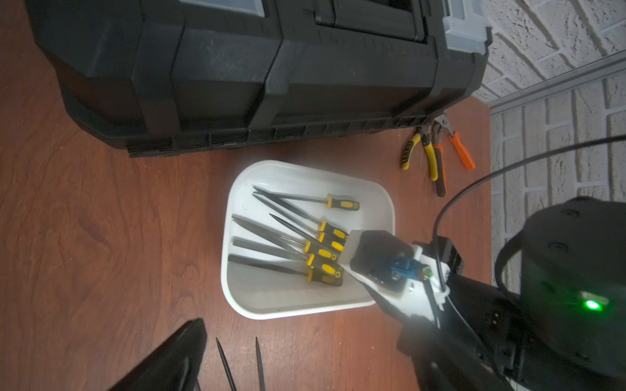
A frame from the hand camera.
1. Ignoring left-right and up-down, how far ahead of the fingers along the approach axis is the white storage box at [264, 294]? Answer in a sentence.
The approach depth from the fingertips to the white storage box at [264, 294] is about 5.3 in.
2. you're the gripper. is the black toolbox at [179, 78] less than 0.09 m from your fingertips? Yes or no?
no
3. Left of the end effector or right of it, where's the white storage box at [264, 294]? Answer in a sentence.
For alignment with the white storage box at [264, 294], the direction of travel is left.
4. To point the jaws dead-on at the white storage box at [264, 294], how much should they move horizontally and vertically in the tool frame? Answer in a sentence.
The sideways and vertical offset from the gripper's axis to the white storage box at [264, 294] is 2.2 in to the left and 5.2 in down.
